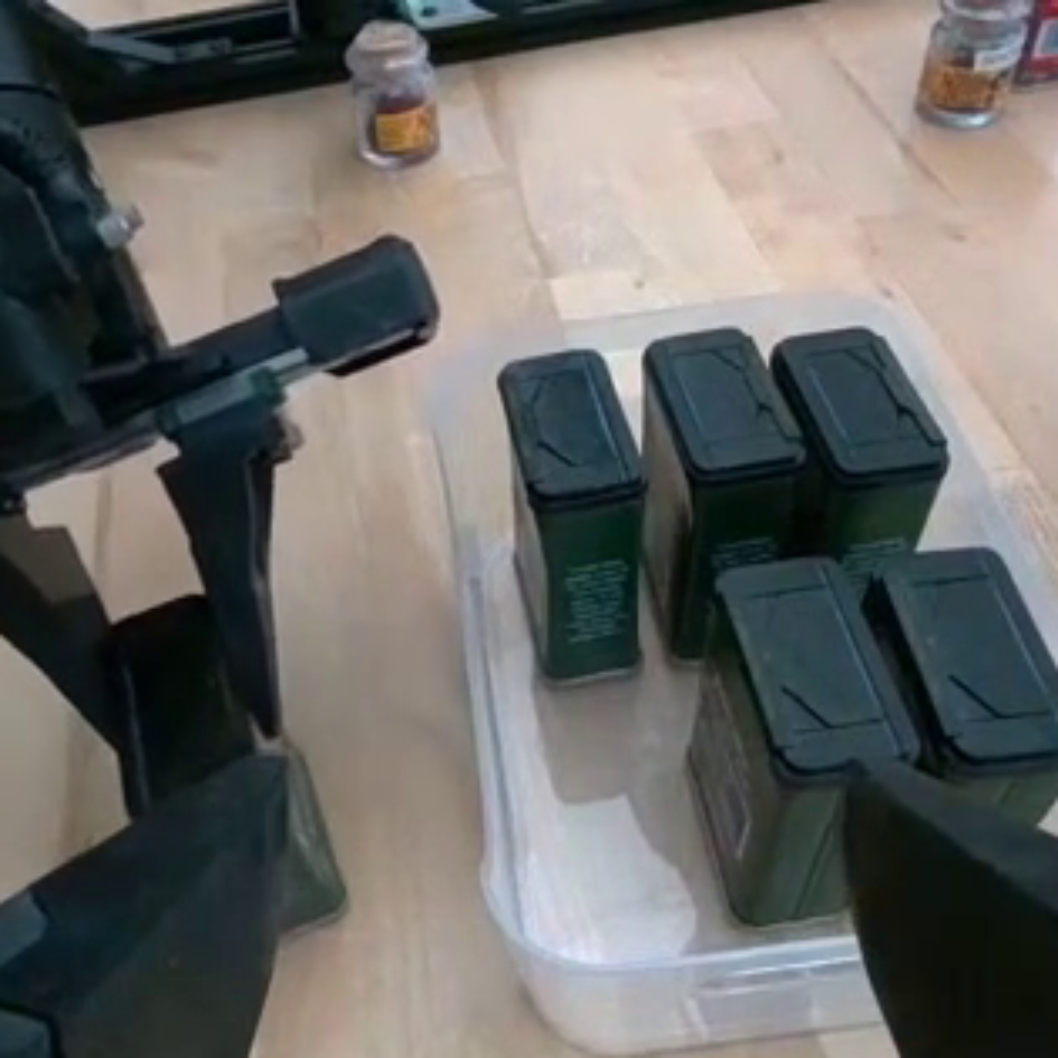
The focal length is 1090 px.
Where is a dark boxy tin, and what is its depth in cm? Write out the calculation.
Position in the image: (878, 451)
Opposite edges: (812, 453), (945, 441)
Size in the image = sqrt((945 - 812)^2 + (453 - 441)^2) = 134 px
Real size ≈ 3.4 cm
Distance from the camera = focal length * real size / size in the image = 1090 * 3.4 / 134 = 27.7 cm
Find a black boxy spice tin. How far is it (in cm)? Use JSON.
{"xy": [1005, 733], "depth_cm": 22.1}
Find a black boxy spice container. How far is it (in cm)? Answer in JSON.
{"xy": [804, 710], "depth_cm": 23.0}
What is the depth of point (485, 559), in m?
0.378
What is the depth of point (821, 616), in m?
0.244
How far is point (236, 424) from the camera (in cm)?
24.4
